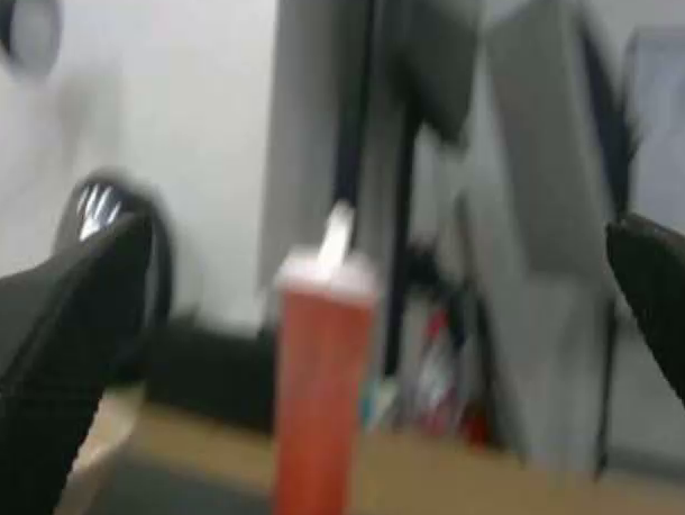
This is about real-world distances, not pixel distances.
direct distance pixel [650, 468]–pixel [171, 432] ... 9 ft.
est. distance pixel [569, 18] to pixel [573, 319] ... 5 ft.
closer one (pixel [569, 18], pixel [650, 468]) ... Pixel [569, 18].
